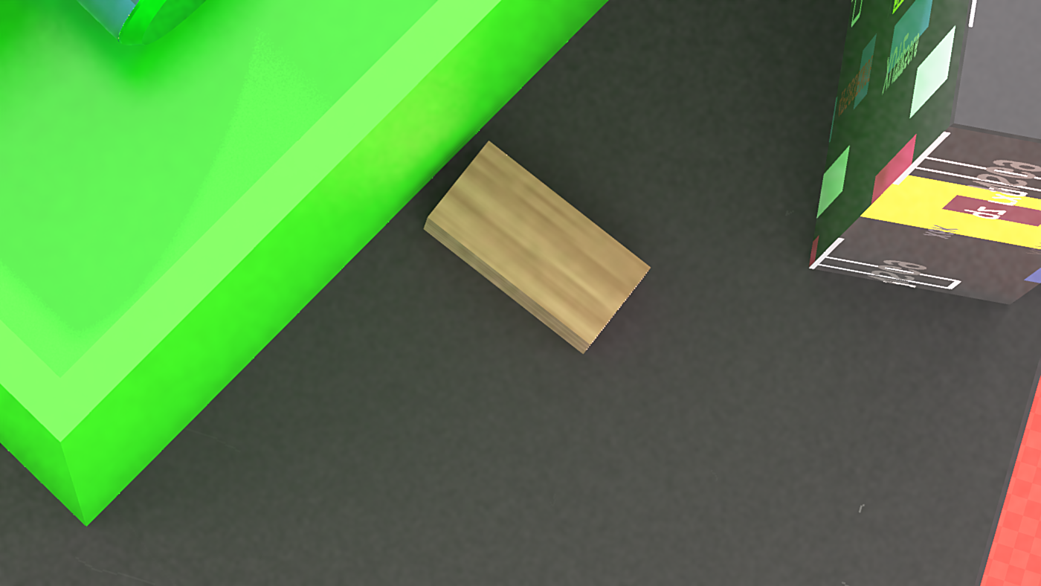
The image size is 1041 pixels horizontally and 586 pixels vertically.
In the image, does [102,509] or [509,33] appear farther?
[102,509]

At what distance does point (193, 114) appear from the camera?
115.1 cm

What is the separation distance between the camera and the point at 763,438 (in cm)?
115.4

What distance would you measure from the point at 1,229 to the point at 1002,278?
0.915ft

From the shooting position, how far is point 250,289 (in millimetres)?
994

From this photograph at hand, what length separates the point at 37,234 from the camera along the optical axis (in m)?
1.143

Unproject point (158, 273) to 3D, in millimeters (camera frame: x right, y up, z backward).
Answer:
(-102, 6, -1144)

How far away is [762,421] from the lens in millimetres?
1154

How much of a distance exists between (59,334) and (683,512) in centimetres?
18.2

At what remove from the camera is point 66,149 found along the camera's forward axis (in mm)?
1147

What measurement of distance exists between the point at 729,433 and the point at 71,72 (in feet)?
0.694

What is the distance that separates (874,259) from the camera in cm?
112.9

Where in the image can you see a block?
(535, 247)

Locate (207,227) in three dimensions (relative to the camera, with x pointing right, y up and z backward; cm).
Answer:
(-8.8, 1.8, -114.7)

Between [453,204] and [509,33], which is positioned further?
[453,204]

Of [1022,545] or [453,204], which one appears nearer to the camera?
[453,204]

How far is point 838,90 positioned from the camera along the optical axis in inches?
45.93
